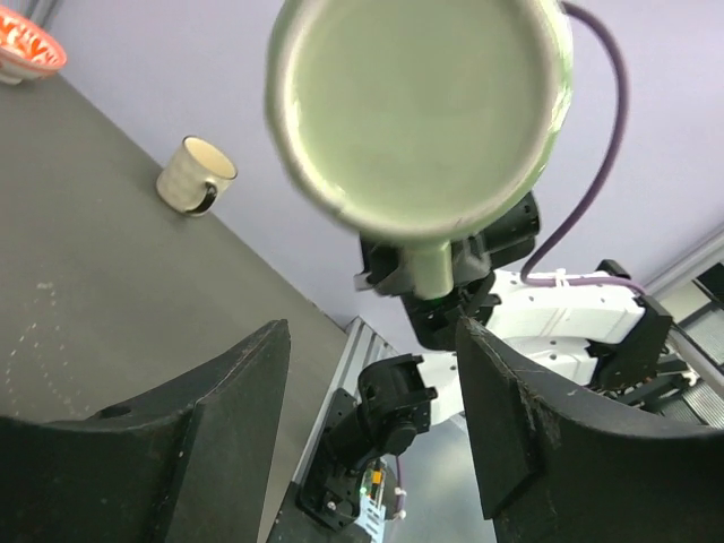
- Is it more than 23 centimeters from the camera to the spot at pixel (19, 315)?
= yes
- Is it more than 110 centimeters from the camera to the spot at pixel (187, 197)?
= no
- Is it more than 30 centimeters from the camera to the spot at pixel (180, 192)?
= yes
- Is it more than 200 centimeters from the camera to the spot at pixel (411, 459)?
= no
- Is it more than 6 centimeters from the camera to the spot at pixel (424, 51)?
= yes
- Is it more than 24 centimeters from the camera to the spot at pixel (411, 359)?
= yes
